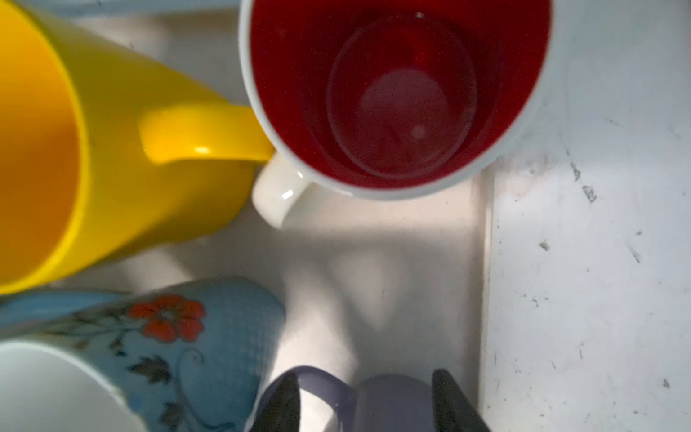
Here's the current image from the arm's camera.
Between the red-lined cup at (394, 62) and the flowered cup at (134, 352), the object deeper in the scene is the red-lined cup.
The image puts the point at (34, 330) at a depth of 94 millimeters.
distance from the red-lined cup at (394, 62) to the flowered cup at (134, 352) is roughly 151 millimeters
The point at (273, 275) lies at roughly 184 millimeters from the camera.
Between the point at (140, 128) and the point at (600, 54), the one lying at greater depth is the point at (600, 54).
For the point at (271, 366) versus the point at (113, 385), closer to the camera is the point at (113, 385).
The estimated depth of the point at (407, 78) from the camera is 151 millimeters.
